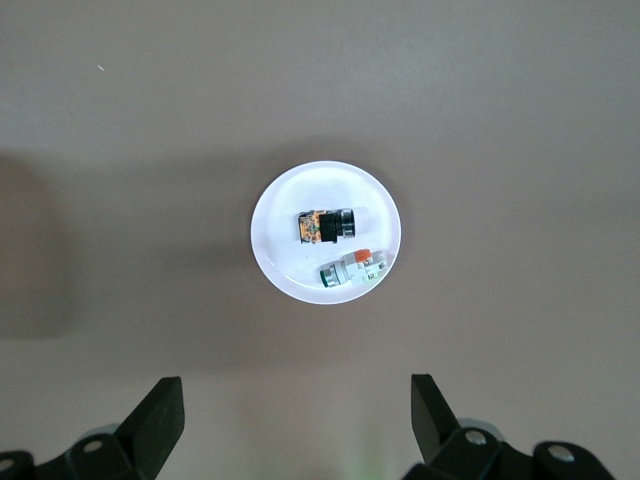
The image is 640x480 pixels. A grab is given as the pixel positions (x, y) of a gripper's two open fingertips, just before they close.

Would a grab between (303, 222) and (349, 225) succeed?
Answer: No

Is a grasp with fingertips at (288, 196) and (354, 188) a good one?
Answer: No

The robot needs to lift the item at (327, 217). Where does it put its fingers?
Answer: [[324, 201], [328, 246]]

